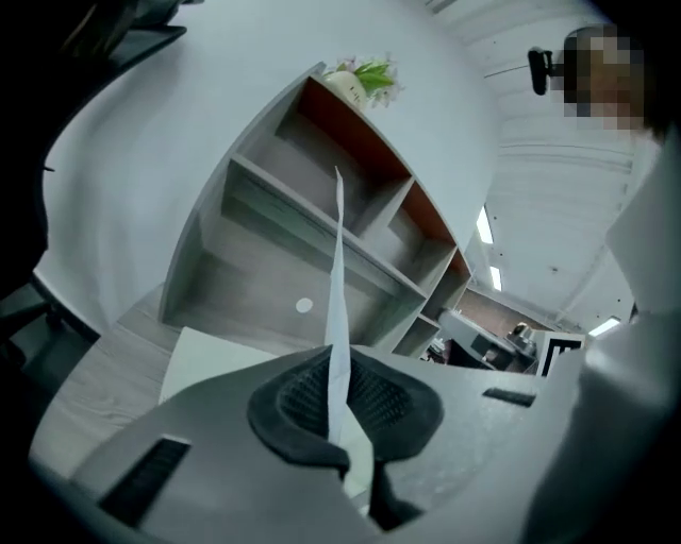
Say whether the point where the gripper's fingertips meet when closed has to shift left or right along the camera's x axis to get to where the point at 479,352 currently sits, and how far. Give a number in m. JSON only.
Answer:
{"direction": "right", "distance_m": 0.154}

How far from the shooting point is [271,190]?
28.1cm

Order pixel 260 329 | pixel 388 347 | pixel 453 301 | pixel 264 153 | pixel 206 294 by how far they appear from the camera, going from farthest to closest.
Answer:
pixel 453 301 > pixel 388 347 > pixel 260 329 > pixel 206 294 > pixel 264 153

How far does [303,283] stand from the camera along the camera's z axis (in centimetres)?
43.9

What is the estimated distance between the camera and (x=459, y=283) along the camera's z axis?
2.117 feet

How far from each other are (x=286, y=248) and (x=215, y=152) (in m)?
0.253

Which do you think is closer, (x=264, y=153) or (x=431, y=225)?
(x=264, y=153)

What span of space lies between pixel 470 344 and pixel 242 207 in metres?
0.468

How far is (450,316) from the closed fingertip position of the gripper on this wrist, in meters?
0.146

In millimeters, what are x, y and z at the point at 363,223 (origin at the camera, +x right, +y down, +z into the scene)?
(59, -118, 394)

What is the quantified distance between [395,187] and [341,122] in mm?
195

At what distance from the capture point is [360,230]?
1.282ft

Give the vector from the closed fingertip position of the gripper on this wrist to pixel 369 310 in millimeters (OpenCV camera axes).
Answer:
(102, 97, 468)

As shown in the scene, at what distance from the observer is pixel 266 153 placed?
0.301 metres

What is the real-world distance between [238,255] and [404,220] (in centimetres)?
51.2

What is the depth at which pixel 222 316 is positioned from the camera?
37.0cm

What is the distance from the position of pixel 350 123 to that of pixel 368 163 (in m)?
0.118

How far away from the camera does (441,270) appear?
1.615ft

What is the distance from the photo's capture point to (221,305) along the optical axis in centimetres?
36.2

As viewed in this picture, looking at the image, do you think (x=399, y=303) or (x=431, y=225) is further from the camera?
(x=399, y=303)

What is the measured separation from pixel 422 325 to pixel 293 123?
0.891 m

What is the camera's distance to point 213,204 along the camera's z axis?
0.779 feet

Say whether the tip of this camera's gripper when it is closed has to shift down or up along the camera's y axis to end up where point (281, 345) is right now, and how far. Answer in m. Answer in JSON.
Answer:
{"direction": "down", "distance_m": 0.191}

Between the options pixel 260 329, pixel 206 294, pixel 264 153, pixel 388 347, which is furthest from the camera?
pixel 388 347

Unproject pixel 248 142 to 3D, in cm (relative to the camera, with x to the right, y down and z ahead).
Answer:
(-15.6, -21.7, 20.8)

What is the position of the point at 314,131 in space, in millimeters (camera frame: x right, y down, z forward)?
(-63, -345, 321)

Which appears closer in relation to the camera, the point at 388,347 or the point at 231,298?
the point at 231,298
